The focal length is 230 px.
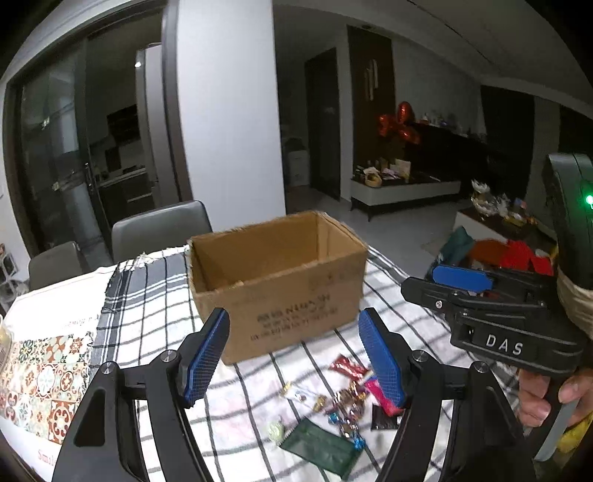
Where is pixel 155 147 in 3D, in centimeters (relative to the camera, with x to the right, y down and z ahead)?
(-91.6, -68.9, 118.4)

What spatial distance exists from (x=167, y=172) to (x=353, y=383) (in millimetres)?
1501

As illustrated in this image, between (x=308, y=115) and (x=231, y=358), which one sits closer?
(x=231, y=358)

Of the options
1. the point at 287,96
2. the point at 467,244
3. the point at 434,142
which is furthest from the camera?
the point at 287,96

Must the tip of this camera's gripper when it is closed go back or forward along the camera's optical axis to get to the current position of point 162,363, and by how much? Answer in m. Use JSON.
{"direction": "back", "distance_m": 0.062}

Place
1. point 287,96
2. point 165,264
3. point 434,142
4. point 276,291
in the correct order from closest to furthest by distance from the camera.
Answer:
point 276,291, point 165,264, point 434,142, point 287,96

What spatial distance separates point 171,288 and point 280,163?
1.14m

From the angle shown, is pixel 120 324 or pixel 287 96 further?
pixel 287 96

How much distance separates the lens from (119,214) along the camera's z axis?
2630 mm

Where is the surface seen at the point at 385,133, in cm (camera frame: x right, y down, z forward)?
(104.1, -135.2, 218.9)

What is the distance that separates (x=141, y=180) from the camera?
2.57 metres

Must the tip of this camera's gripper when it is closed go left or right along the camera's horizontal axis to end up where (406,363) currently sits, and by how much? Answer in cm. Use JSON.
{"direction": "right", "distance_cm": 4.1}

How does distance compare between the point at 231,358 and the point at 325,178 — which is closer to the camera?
the point at 231,358

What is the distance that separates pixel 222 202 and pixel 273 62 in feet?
3.17

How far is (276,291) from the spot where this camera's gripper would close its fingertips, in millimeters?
132

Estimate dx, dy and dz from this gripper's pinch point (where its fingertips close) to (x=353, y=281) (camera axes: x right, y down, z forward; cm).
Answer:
(8.2, 0.6, 17.7)

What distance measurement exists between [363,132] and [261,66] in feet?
5.17

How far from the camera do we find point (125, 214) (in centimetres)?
266.9

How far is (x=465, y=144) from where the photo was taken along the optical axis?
2.61 meters

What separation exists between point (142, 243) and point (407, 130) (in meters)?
2.67

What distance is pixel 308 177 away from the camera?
3.56 meters

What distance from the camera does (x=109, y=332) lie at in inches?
13.47

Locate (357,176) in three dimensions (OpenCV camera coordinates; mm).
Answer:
(710, -842, 2375)

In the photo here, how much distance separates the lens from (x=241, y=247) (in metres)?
0.37

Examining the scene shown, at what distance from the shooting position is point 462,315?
82 mm

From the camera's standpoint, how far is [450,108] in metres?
2.39

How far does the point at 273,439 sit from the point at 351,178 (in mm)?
2567
